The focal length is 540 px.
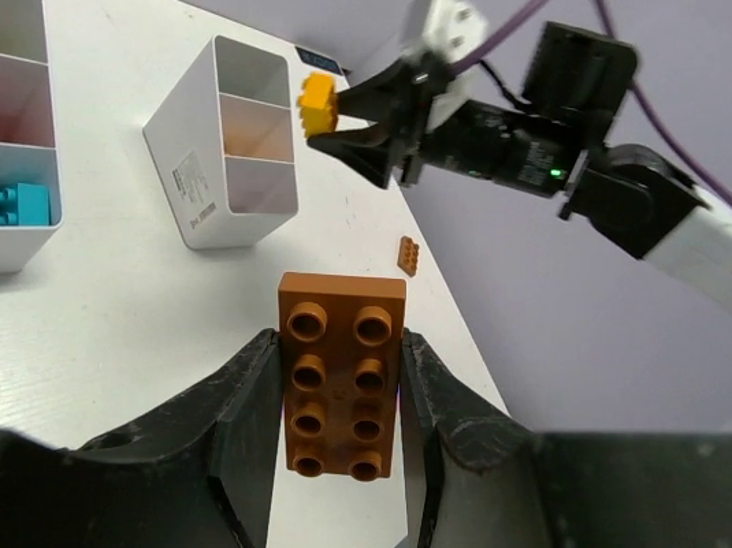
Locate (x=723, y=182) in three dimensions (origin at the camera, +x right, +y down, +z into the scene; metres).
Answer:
(0.468, -0.120, 0.702)

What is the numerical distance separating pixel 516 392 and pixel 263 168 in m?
0.58

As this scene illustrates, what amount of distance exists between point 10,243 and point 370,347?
0.31 metres

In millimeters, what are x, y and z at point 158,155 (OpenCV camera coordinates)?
(-205, -117, 528)

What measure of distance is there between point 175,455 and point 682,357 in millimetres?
831

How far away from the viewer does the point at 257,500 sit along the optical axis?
106 mm

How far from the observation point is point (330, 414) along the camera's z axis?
0.480ft

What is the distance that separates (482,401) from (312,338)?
5.2cm

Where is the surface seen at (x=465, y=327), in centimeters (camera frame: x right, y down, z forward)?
(16.0, 8.6, 86.2)

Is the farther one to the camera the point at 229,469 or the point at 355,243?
the point at 355,243

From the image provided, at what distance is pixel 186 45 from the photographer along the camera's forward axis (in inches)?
25.71

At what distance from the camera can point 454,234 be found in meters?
0.92

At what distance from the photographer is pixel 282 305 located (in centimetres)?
13.3

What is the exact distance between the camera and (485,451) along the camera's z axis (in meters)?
0.07

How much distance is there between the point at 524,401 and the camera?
0.88 metres

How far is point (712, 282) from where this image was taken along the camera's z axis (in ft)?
1.27

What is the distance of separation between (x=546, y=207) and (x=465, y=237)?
0.14 meters

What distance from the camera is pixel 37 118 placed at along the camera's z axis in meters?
0.36

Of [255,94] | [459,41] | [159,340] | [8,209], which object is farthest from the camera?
[255,94]

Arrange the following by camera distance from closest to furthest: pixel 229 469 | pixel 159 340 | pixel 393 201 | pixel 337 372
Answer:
pixel 229 469 < pixel 337 372 < pixel 159 340 < pixel 393 201

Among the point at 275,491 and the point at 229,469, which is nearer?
the point at 229,469

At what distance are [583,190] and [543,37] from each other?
109mm

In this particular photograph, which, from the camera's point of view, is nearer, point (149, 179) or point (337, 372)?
point (337, 372)
